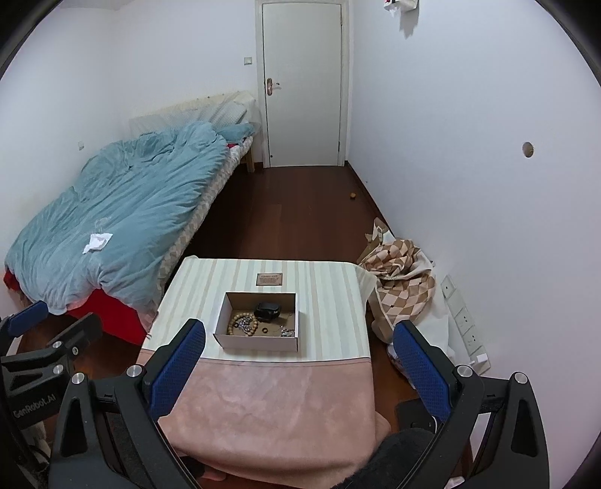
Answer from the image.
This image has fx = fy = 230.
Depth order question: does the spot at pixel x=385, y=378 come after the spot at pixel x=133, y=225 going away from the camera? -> yes
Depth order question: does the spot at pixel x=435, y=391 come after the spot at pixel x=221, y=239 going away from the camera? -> no
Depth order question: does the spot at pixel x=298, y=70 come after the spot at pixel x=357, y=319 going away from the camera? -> yes
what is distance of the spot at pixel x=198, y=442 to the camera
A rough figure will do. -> ~0.30 metres
